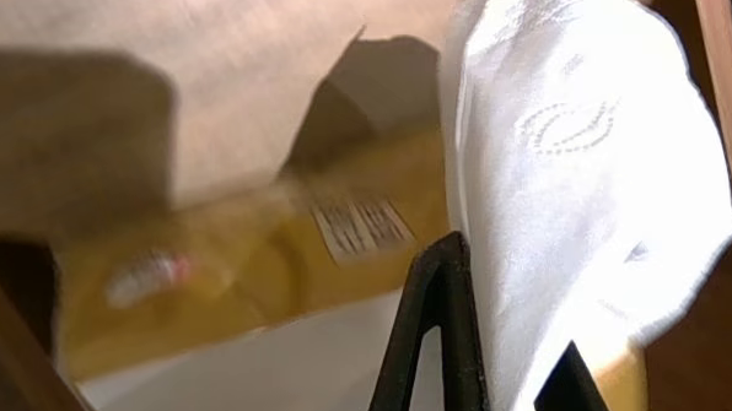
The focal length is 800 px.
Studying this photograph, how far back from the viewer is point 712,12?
0.932ft

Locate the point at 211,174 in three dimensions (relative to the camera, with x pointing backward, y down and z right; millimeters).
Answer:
(-220, -8, -41)

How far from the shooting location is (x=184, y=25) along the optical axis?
0.200 meters

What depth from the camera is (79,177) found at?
8.31 inches

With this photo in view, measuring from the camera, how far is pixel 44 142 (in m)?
0.203

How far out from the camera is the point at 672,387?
0.333 meters

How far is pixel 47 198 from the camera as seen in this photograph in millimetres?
212

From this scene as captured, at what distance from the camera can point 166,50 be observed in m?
0.201

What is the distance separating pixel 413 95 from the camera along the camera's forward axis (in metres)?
0.227

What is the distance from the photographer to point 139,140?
0.686 feet
